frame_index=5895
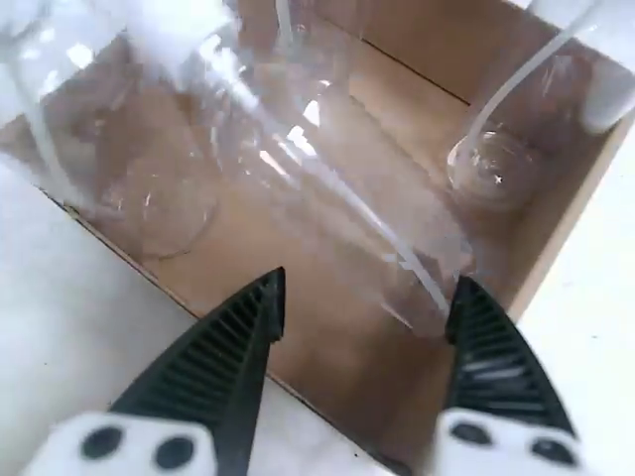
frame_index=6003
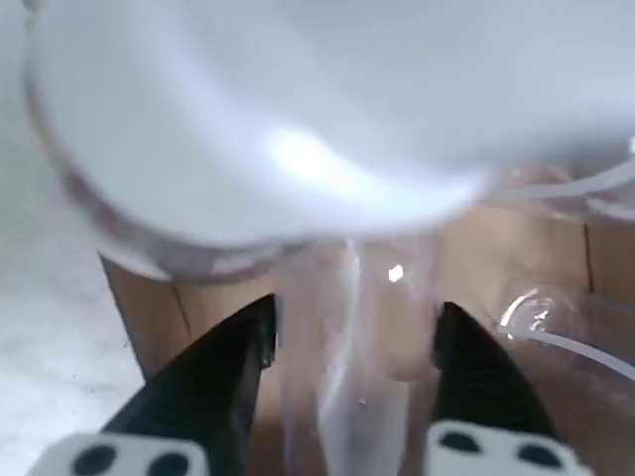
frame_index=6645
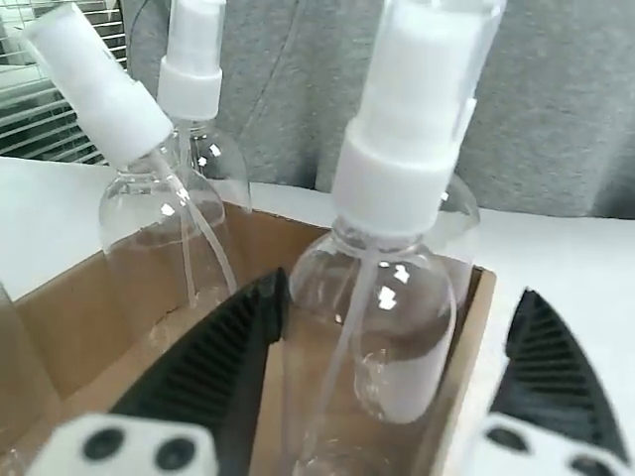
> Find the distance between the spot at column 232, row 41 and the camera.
328 mm
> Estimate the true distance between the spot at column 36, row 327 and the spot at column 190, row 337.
108 mm
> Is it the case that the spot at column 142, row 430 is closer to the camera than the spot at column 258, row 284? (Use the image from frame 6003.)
yes
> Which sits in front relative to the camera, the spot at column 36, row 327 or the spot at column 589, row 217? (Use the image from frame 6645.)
the spot at column 36, row 327
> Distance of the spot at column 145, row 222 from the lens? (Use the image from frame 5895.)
179 mm
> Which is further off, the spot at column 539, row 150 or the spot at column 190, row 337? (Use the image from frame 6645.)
the spot at column 539, row 150
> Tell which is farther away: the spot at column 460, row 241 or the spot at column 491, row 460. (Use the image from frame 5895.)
the spot at column 460, row 241
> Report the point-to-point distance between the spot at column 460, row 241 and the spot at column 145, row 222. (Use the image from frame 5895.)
130 mm
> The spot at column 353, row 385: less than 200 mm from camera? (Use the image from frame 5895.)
yes
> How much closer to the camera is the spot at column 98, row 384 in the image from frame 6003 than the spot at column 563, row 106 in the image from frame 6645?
141 mm
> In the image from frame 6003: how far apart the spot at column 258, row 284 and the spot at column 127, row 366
54 mm
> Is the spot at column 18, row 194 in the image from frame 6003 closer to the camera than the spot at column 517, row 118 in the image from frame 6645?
yes
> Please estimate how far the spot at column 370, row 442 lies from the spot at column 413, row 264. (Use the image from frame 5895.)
70 mm
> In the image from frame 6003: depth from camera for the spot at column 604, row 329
174 mm
